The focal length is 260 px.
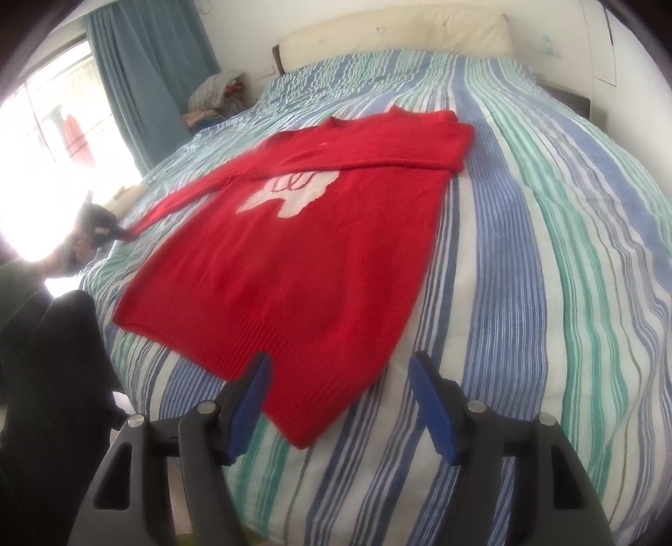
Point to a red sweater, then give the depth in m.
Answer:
(302, 251), 0.203 m

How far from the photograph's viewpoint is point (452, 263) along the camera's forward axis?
6.46 inches

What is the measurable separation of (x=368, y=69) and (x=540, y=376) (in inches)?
61.79

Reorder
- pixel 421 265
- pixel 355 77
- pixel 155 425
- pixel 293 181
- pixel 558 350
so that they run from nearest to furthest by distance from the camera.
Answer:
pixel 155 425 → pixel 558 350 → pixel 421 265 → pixel 293 181 → pixel 355 77

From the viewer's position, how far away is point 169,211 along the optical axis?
39.9 centimetres

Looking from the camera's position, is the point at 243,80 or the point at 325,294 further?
the point at 243,80

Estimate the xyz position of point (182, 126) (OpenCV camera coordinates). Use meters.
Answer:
(-1.268, -1.314, 1.492)

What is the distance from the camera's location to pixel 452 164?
237 mm

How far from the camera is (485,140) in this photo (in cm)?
27.2

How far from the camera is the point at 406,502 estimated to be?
90 millimetres

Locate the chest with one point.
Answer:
(364, 203)

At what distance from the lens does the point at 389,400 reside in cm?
12.5

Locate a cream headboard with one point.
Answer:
[399, 33]

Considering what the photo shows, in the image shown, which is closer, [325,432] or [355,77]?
[325,432]

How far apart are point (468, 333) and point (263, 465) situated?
14.1 centimetres

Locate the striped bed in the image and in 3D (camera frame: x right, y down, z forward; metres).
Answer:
[545,251], at (0.152, -0.028, 0.145)

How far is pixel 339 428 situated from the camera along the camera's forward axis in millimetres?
126

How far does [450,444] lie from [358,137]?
39.7 centimetres

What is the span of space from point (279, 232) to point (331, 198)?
0.207ft

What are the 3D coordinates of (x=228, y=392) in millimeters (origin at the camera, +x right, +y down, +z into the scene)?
(-38, 36, 79)

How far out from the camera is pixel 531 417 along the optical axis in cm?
9.3
